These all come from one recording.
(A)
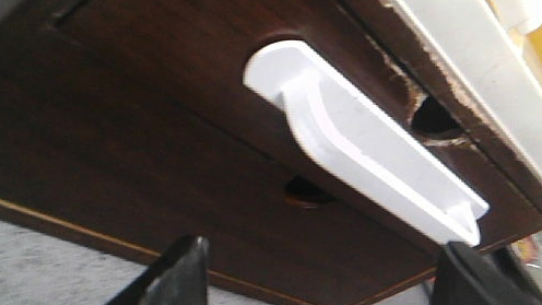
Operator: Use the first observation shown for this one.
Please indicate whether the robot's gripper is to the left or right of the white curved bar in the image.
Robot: Left.
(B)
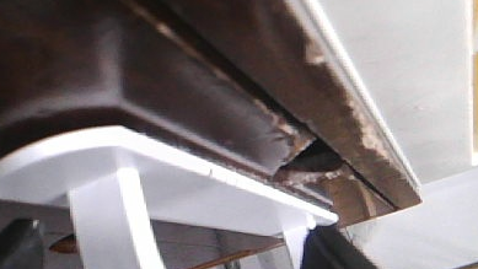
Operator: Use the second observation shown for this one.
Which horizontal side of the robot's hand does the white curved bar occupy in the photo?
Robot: Left.
